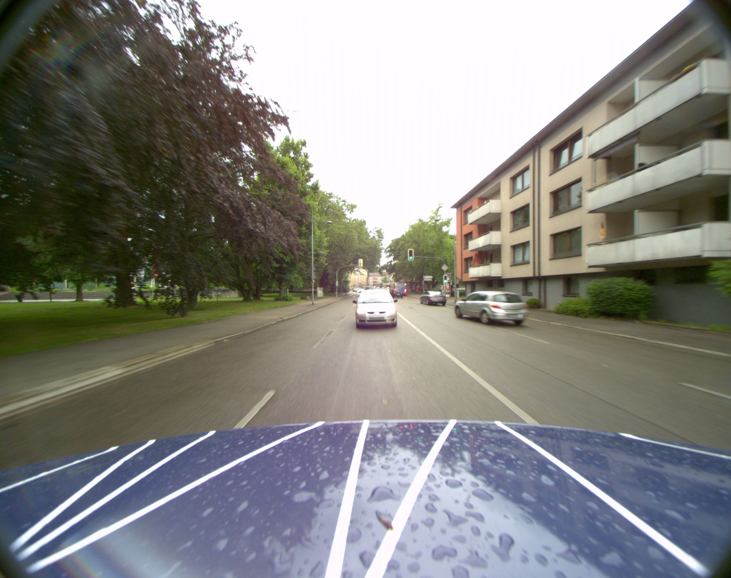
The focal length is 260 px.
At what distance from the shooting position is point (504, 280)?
2297 centimetres

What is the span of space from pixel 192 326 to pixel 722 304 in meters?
20.5

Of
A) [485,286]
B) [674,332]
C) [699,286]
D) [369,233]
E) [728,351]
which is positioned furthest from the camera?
[369,233]

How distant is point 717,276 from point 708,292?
7.39 feet

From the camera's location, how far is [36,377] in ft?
15.6

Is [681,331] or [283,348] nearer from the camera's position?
[283,348]

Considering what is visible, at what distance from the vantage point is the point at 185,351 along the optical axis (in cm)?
680

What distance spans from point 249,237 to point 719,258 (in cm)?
1682

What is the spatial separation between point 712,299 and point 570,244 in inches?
266

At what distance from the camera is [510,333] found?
965 centimetres

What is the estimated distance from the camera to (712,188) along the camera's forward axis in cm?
959

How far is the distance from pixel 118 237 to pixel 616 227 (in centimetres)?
1986

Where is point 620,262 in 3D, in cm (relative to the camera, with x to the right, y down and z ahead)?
(1127, -132, 1143)

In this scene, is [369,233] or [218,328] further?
[369,233]

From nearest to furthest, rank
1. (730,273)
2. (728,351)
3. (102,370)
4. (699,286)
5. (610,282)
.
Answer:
(102,370), (728,351), (730,273), (699,286), (610,282)

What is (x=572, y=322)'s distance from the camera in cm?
1210

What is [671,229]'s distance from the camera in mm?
10815

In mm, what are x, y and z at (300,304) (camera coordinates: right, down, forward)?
(-7192, 1357, 27933)

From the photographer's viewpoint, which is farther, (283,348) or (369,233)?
(369,233)

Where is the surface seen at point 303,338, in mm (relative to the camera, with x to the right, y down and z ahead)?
(-2260, 1657, 9072)

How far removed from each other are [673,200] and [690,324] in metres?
5.23

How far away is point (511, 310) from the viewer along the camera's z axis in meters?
9.81

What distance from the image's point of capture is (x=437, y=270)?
5105cm
